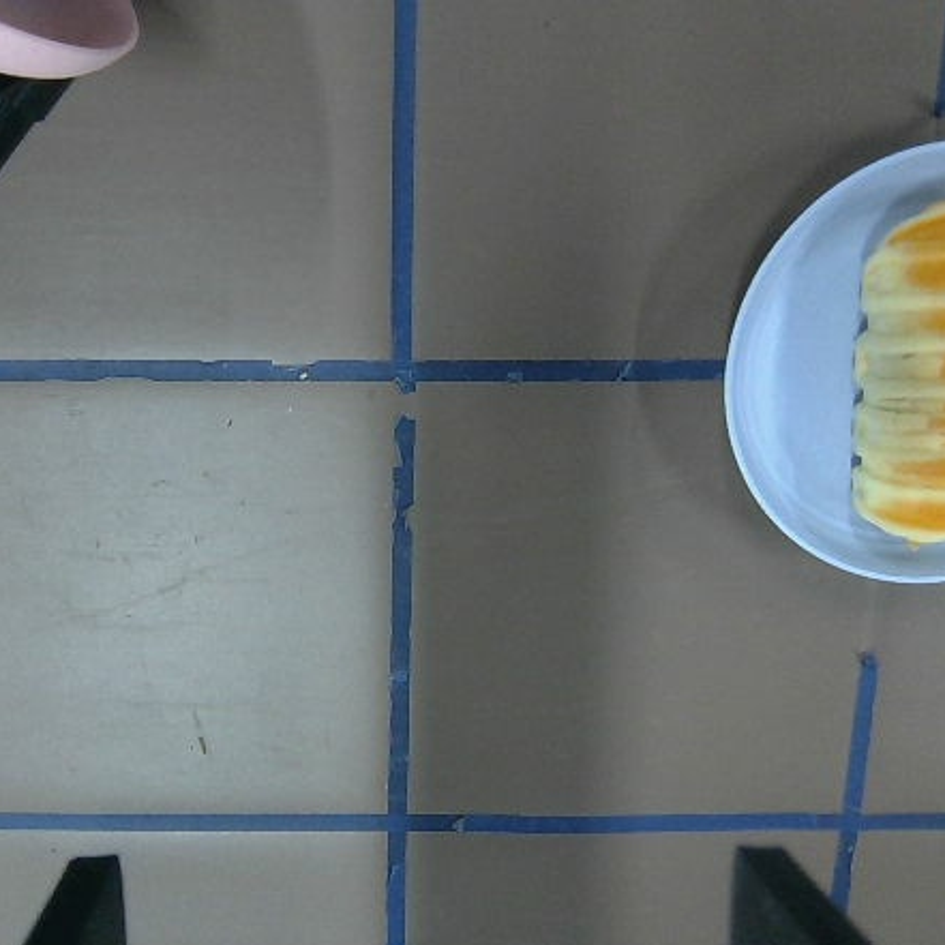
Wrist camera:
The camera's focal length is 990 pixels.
### how far forward along the gripper's axis is the bread at pixel (937,369) relative to the finger tips
Use cm.
approx. 28.0 cm

### is the bread at pixel (937,369) left of the jaws
nope

### From the gripper's perspective, how far above or below its aim is the bread at pixel (937,369) (cm)?
up by 9.1 cm

